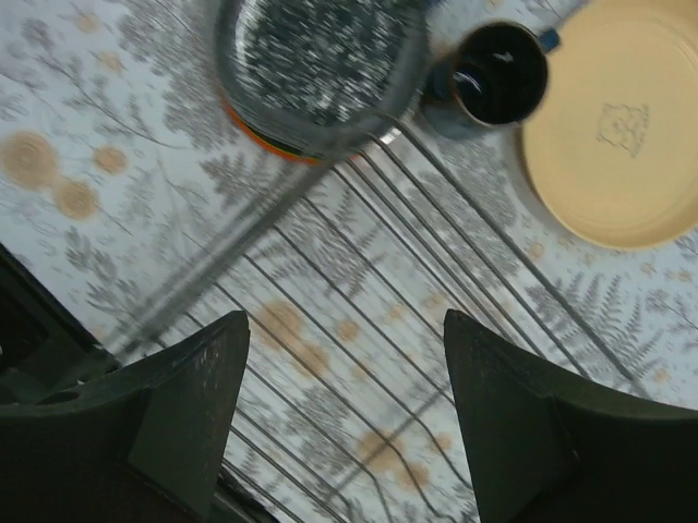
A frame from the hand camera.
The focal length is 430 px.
**distance from the spot at (442, 489) to the spot at (343, 46)? (in cm)**
38.2cm

**Which is nearer to the camera, would you say: the spot at (103, 453) or the spot at (483, 301)?**
the spot at (103, 453)

**What is the distance between the camera and the spot at (587, 433)? (in cm)**
6.1cm

**From where this photo was taken, how far away is the spot at (442, 489)? (in cm)**
39.2cm

**Tell me which of the spot at (343, 46) and the spot at (636, 155) is more distant from the lens.**
the spot at (636, 155)

**What depth does the camera see the spot at (401, 290) at? (in cm)**
35.5cm

